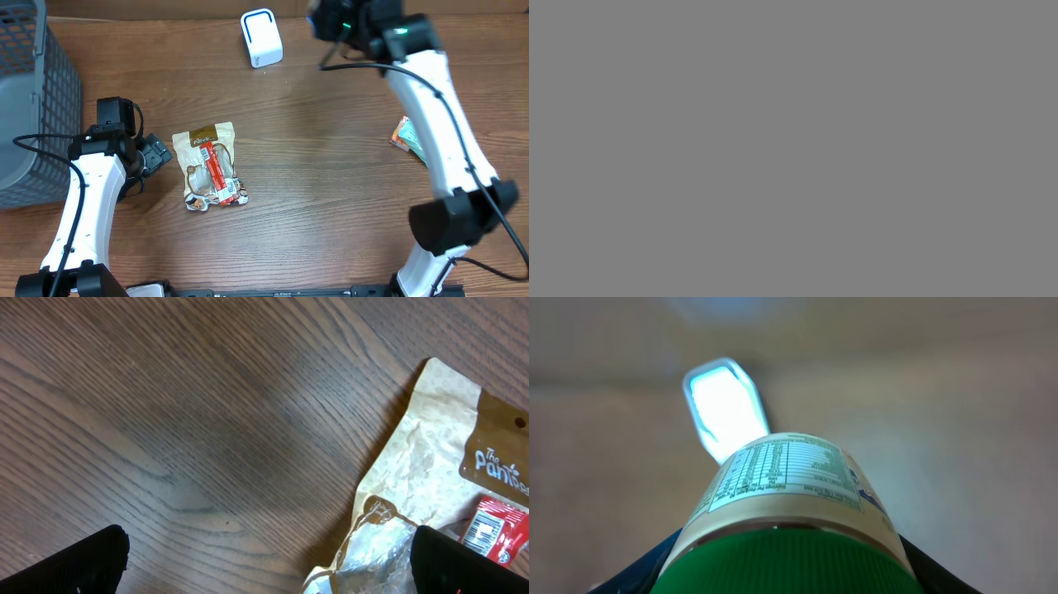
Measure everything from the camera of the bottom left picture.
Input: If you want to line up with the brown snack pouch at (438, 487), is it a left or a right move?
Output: right
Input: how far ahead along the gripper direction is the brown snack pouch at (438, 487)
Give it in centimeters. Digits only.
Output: 9.5
